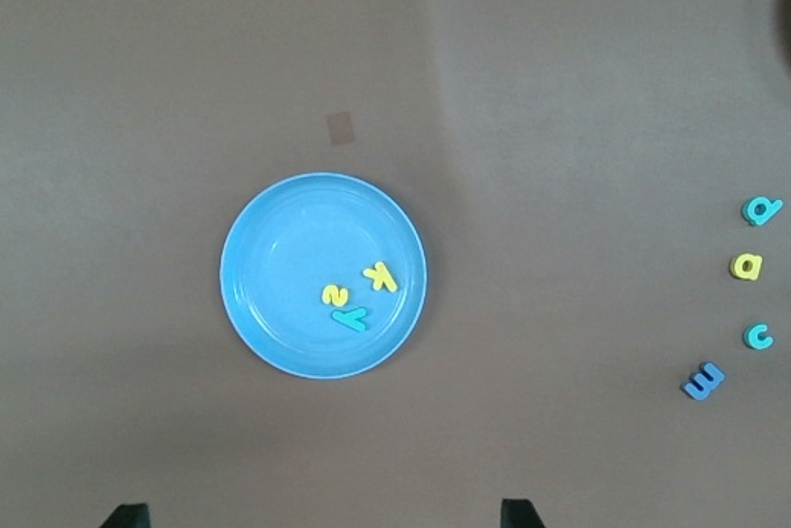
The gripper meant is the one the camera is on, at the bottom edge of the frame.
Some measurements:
The gap from the gripper tips to the blue plate seen at (316, 229) is around 43.0 cm.
